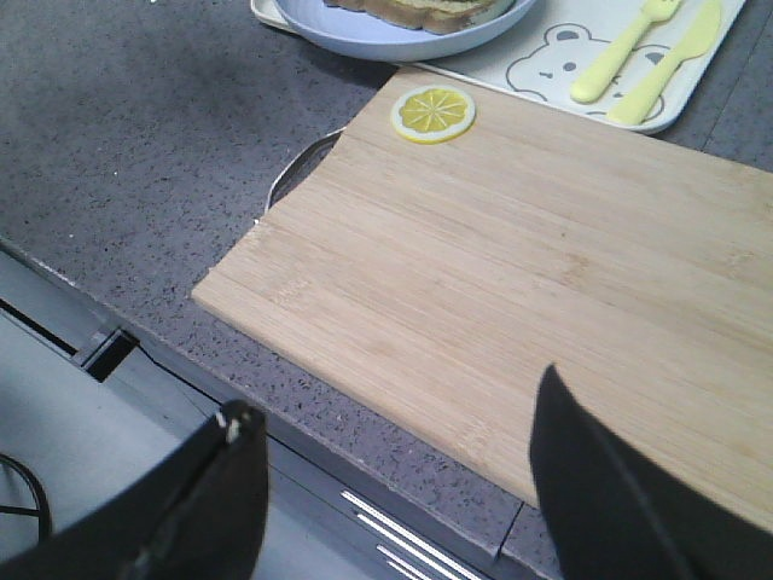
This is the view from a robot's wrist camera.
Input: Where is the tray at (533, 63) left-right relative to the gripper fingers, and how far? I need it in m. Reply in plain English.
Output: 0.109m right to line up with the tray at (533, 63).
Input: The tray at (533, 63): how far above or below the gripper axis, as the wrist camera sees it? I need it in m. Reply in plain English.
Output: The tray at (533, 63) is 0.063m up.
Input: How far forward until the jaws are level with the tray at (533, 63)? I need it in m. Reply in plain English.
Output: 0.388m.
